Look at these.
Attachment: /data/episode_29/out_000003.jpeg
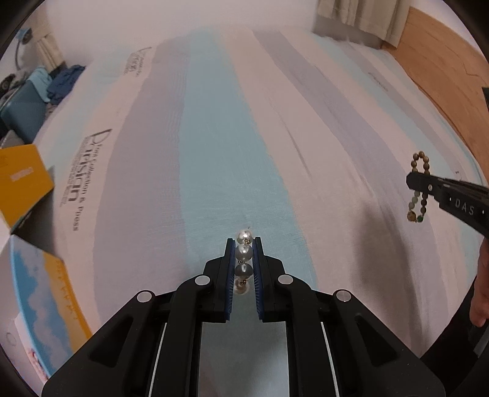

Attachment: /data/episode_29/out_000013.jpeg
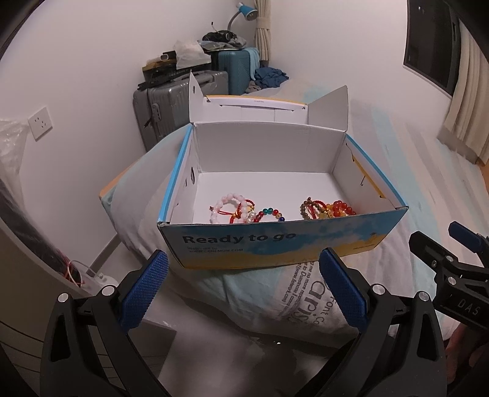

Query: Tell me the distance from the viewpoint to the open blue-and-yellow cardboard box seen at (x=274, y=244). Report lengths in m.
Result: 0.217
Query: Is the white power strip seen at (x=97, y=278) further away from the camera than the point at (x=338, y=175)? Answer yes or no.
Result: yes
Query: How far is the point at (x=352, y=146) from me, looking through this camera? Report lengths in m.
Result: 0.338
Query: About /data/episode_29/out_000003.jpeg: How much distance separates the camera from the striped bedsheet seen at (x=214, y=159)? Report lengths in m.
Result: 0.286
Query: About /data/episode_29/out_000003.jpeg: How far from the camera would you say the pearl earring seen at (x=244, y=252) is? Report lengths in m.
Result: 0.109
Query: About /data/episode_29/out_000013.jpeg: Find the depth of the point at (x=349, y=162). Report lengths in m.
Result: 0.356
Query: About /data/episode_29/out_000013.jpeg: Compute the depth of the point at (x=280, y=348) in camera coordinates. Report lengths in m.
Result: 0.573
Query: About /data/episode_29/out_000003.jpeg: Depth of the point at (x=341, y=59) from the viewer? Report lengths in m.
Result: 0.575
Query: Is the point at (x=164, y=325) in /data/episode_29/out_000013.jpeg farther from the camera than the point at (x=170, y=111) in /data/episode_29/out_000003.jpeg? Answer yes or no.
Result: yes
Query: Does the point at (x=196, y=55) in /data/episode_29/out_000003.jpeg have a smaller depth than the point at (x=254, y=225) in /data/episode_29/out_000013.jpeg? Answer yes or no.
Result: no
